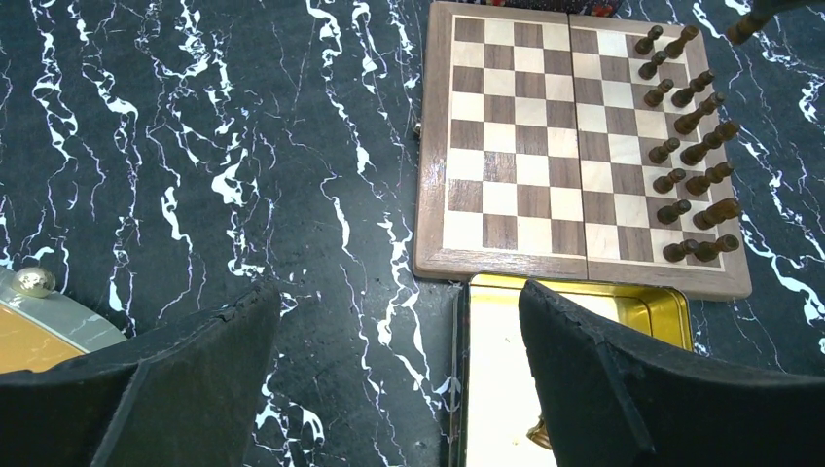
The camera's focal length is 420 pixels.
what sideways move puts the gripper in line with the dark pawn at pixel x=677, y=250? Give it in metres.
0.230 right
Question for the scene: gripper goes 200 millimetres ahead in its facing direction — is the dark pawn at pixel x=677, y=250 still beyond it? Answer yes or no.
No.
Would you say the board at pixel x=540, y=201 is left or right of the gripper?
right
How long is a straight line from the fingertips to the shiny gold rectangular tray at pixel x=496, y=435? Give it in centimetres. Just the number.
23.2
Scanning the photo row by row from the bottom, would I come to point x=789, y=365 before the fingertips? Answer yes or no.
Yes.
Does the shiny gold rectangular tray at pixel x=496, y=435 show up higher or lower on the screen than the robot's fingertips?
Lower.
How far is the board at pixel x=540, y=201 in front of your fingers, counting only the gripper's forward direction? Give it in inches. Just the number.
6.9
